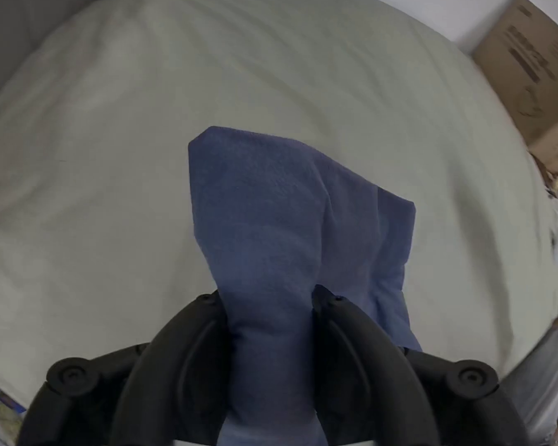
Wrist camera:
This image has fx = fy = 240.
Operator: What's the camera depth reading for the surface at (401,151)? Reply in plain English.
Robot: Roughly 11.3 inches from the viewpoint.
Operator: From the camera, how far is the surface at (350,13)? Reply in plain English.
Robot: It's about 17.0 inches away.
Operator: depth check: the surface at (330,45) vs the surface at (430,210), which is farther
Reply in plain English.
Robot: The surface at (330,45) sits farther back.
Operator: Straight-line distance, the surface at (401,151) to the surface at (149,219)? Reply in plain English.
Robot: Just about 12.5 inches.
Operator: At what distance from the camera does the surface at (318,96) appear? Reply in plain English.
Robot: The surface at (318,96) sits about 11.1 inches away.
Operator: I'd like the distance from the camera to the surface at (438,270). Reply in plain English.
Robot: The surface at (438,270) sits about 9.7 inches away.
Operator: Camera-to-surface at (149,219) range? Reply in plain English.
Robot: 7.5 inches from the camera.
